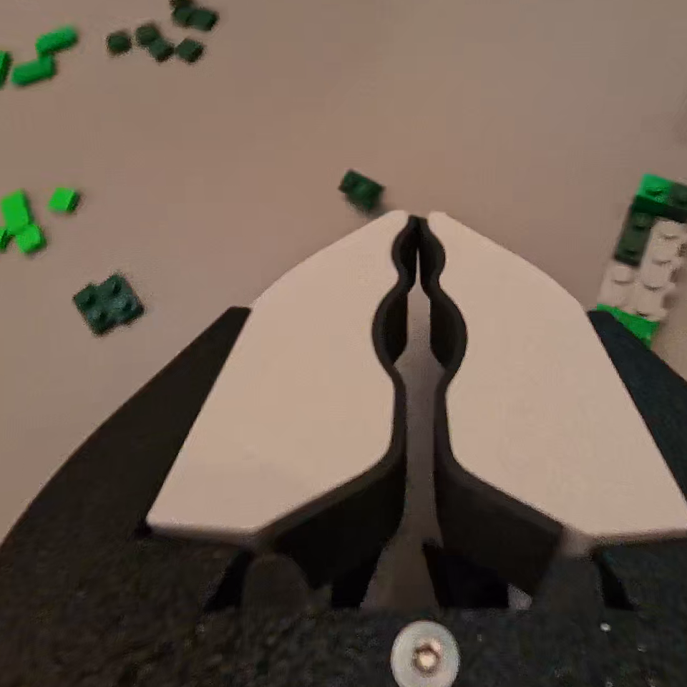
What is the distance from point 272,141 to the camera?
0.649 ft

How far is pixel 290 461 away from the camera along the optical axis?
7.5 centimetres

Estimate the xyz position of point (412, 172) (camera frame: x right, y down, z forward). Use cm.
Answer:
(2.3, -5.7, 18.2)

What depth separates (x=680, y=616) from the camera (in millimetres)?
57

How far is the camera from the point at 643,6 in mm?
174

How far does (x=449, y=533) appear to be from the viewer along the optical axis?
0.264 ft

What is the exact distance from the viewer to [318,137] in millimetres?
194

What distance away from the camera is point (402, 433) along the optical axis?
0.08m

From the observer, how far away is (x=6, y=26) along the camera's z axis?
0.24m

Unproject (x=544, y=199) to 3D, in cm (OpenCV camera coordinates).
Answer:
(6.3, -4.5, 16.8)

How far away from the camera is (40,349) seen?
19.9 centimetres
